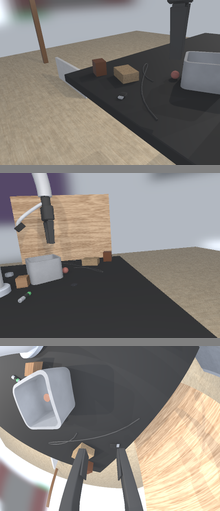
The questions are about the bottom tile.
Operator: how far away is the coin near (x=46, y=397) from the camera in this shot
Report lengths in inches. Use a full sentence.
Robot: The camera is separated from the coin near (x=46, y=397) by 6.8 inches.
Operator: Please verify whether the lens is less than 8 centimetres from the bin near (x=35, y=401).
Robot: no
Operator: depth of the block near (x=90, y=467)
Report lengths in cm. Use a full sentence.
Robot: The block near (x=90, y=467) lies at roughly 34.5 centimetres from the camera.
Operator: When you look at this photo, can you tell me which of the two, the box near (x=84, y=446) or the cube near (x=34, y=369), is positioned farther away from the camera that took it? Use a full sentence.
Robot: Of the two, the box near (x=84, y=446) and the cube near (x=34, y=369), the farther is the box.
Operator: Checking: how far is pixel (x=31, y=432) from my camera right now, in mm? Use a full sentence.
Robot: From the viewpoint of this photo, pixel (x=31, y=432) is 257 millimetres away.
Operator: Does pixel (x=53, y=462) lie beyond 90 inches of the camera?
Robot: no
